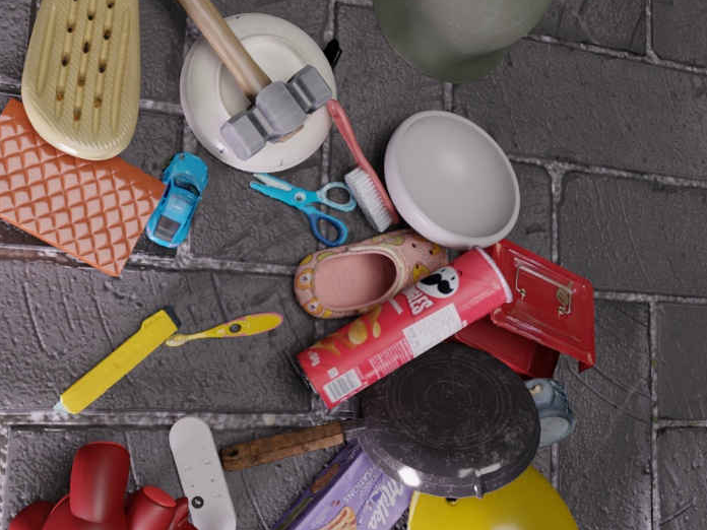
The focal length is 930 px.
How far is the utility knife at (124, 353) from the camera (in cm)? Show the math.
Edges: (57, 412), (174, 312)
True span parallel to the image plane ≈ 15.7 cm
Span in the image = √((174 - 57)² + (412 - 312)²) = 154 px
Depth = focal length × true span / span in the image = 930 × 15.7 / 154 = 94.8 cm
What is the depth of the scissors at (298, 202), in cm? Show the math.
Edges: (253, 173), (342, 244)
True span parallel to the image plane ≈ 12.9 cm
Span in the image = √((342 - 253)² + (244 - 173)²) = 114 px
Depth = focal length × true span / span in the image = 930 × 12.9 / 114 = 105.2 cm
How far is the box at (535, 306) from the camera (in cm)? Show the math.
Edges: (488, 248), (591, 367)
True span parallel to the image plane ≈ 19.0 cm
Span in the image = √((591 - 488)² + (367 - 248)²) = 157 px
Depth = focal length × true span / span in the image = 930 × 19.0 / 157 = 112.5 cm
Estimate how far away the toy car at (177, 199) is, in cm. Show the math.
Edges: (194, 154), (160, 246)
True span parallel to the image plane ≈ 10.3 cm
Span in the image = √((194 - 160)² + (246 - 154)²) = 98 px
Depth = focal length × true span / span in the image = 930 × 10.3 / 98 = 97.7 cm
